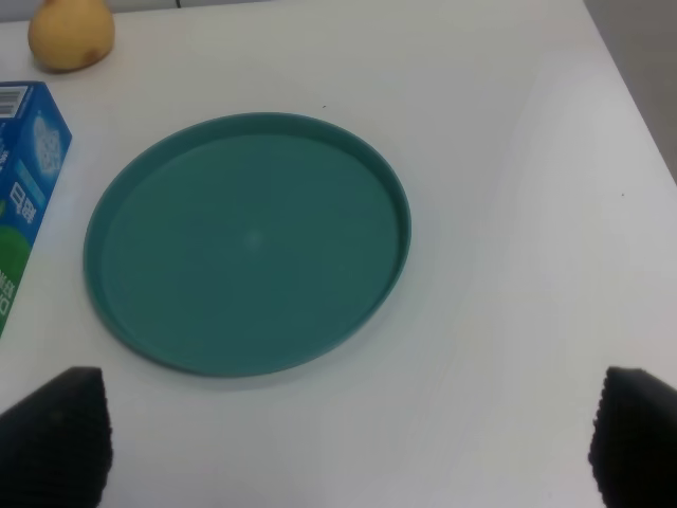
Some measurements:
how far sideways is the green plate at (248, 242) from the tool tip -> Left 0.067 metres
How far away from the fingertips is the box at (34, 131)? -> 0.438 metres
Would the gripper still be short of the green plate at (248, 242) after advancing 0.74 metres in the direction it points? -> No
